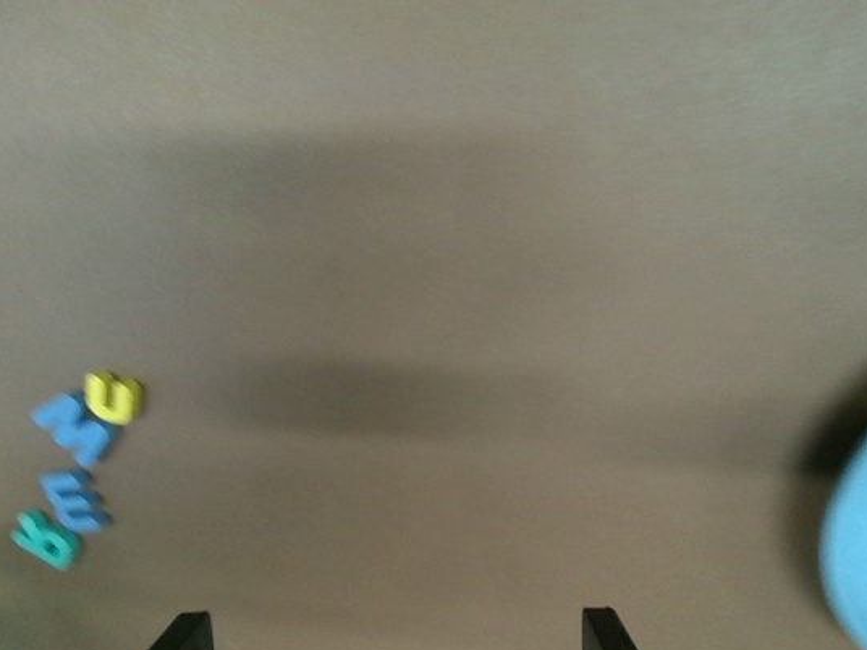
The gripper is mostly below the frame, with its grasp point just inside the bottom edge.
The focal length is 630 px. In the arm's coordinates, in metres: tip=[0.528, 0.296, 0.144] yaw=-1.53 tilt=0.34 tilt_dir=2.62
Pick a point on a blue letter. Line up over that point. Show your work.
Blue letter: at (83, 435)
Spot straight below the gripper: (470, 398)
Offset right in the image ≈ -0.205 m
Offset up in the image ≈ -0.030 m
Image right, in the arm's axes = (cos(yaw), sin(yaw)) = (cos(-1.53), sin(-1.53)) = (0.041, -0.999)
Image up, in the arm's axes = (-sin(yaw), cos(yaw)) = (0.999, 0.041)
Move = offset right × image right + offset up × image up = -0.205 × (0.041, -0.999) + (-0.030) × (0.999, 0.041) = (-0.038, 0.204) m
New position = tip + move = (0.528, 0.296) + (-0.038, 0.204) = (0.490, 0.500) m
Distance to move = √((-0.038)² + 0.204²) = 0.208 m
Lined up before the move (within 0.02 m)? 0.208 ≥ 0.02, so no
